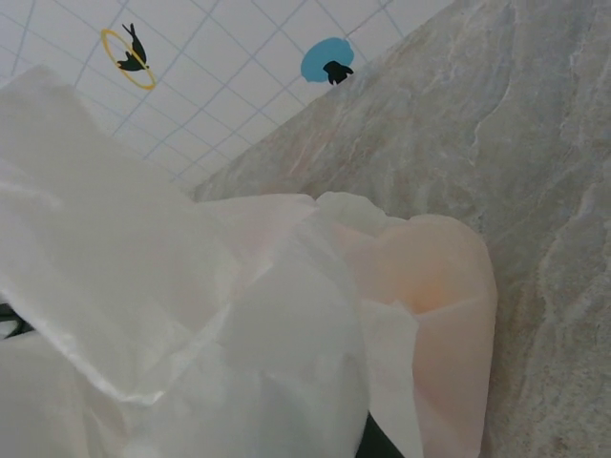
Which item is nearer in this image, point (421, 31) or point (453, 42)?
point (453, 42)

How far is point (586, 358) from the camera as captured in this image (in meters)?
0.203

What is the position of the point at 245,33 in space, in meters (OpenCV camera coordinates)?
(-0.091, -0.281, 0.532)

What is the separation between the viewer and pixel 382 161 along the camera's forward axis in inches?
15.87

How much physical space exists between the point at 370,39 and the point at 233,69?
0.711ft

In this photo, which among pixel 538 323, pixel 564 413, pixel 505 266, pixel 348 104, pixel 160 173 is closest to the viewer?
pixel 564 413

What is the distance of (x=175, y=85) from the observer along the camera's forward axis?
0.625 meters

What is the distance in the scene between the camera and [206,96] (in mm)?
639

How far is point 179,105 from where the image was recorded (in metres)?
0.664

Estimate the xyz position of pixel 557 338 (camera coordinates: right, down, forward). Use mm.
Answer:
(145, 64, 216)

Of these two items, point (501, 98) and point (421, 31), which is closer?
point (501, 98)

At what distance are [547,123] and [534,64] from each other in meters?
0.068

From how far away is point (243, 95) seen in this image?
2.059ft

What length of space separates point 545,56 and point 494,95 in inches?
1.83

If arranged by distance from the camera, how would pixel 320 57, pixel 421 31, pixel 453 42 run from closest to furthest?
1. pixel 453 42
2. pixel 421 31
3. pixel 320 57

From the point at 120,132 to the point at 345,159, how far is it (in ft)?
1.696

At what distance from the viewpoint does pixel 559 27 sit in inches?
12.21

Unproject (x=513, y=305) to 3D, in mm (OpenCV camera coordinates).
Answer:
(133, 50, 242)

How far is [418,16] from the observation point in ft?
1.574

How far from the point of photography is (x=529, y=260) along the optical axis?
0.809 ft

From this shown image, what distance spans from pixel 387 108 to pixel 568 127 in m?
0.208

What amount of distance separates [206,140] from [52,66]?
0.275 metres

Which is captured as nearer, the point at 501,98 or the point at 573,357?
the point at 573,357
